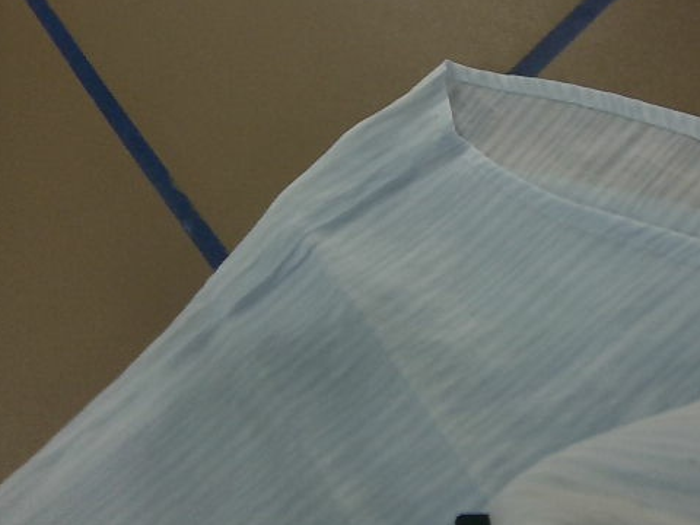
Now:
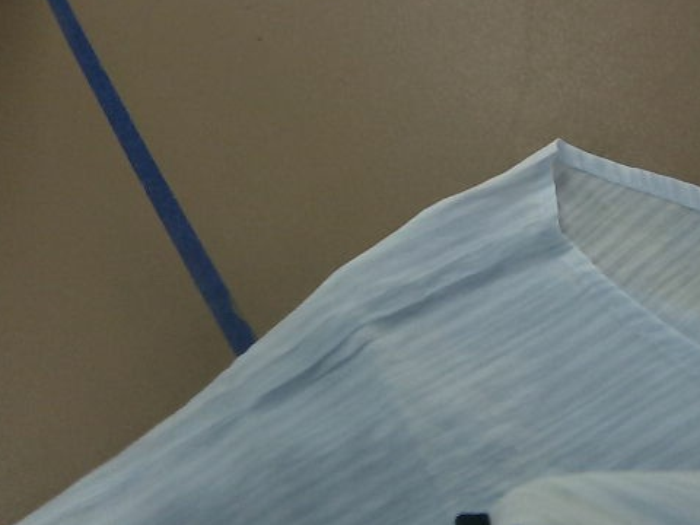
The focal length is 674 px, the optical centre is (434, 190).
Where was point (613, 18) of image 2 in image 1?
out of view
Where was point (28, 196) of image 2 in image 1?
out of view
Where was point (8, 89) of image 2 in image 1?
out of view
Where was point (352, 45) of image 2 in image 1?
out of view
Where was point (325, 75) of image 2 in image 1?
out of view
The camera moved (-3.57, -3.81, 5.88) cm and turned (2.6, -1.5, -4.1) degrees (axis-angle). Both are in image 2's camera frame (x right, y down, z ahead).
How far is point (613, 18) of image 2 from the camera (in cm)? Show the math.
In image 1: out of view, so can't triangulate
Depth ≈ 25.2 cm
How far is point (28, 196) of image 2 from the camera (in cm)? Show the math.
In image 1: out of view, so can't triangulate
Depth ≈ 31.0 cm
